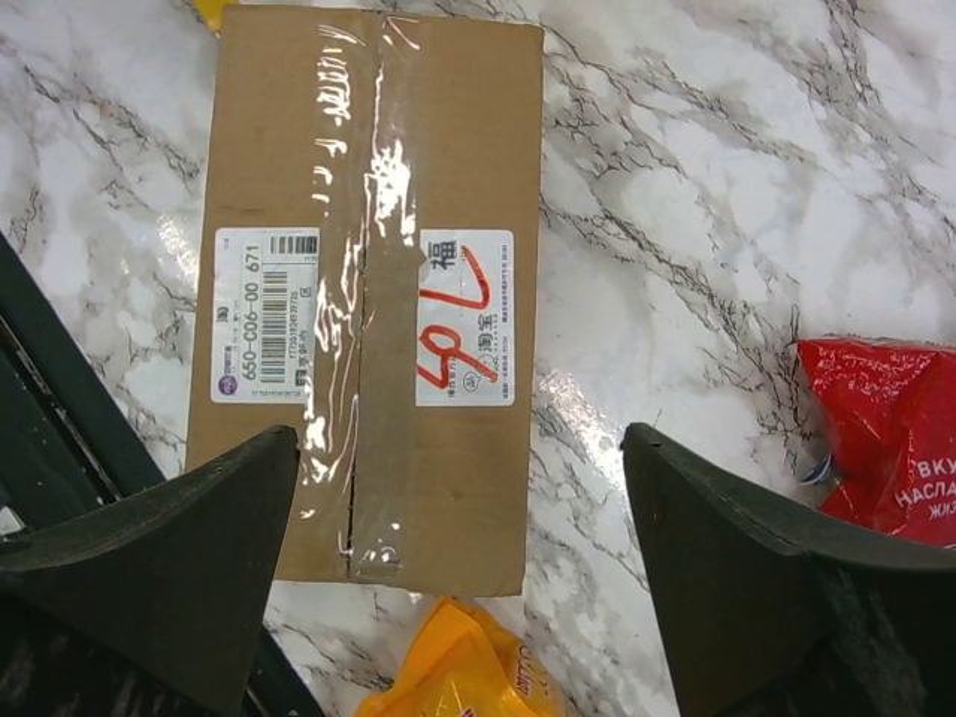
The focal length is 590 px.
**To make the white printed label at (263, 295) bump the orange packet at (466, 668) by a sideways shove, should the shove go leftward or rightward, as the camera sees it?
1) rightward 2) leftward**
1

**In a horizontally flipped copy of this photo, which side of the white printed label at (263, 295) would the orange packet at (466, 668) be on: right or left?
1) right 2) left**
2

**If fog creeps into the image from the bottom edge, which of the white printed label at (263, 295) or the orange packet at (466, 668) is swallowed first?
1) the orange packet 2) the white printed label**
1

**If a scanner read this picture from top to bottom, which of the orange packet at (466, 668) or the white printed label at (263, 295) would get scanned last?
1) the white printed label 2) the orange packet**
2

